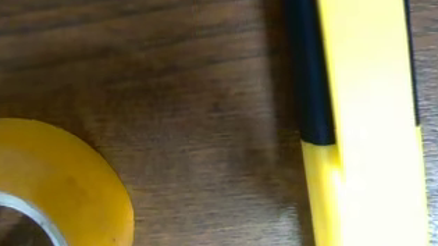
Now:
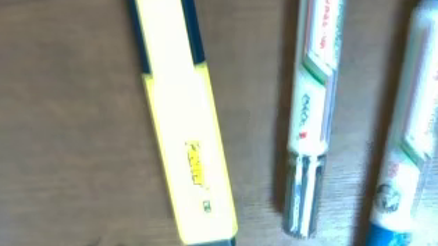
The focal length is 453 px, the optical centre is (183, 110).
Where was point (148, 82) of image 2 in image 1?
[318, 157]
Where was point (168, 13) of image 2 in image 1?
[382, 33]
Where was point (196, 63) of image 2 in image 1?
[419, 123]
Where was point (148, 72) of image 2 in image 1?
[328, 140]
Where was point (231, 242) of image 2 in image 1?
out of view
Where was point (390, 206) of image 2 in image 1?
out of view
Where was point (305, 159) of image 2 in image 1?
out of view
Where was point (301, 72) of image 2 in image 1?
out of view
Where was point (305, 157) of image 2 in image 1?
out of view
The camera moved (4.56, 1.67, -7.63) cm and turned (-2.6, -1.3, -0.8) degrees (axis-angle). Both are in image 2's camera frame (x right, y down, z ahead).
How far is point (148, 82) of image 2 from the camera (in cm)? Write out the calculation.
In image 1: (318, 157)
Lens distortion: small
With the camera's turn undone = (318, 157) rotated by (2.6, 1.3, 0.8) degrees = (328, 139)
Shift in x = 328 - 148 = 180 px
Pixels from centre = 328 - 183 = 145 px
Depth = (focal length * move right - pixels from centre * move ahead) / shift = (453 * 4.56 - 145 * (-7.63)) / 180 = (2065.68 - (-1106.35)) / 180 = 3172.03 / 180 = 17.6 cm
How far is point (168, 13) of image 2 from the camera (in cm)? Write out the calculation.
In image 1: (382, 33)
Lens distortion: small
With the camera's turn undone = (382, 33) rotated by (2.6, 1.3, 0.8) degrees = (397, 14)
Shift in x = 397 - 168 = 229 px
Pixels from centre = 397 - 183 = 214 px
Depth = (focal length * move right - pixels from centre * move ahead) / shift = (453 * 4.56 - 214 * (-7.63)) / 229 = (2065.68 - (-1632.82)) / 229 = 3698.5 / 229 = 16.2 cm
